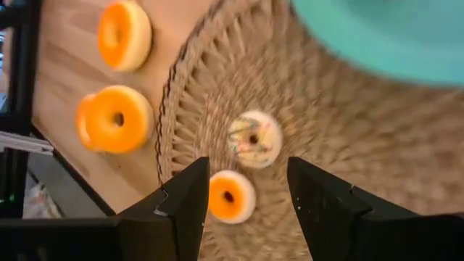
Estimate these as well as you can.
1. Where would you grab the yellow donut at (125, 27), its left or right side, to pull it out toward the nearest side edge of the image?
Left.
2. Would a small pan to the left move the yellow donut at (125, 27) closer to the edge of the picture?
No.
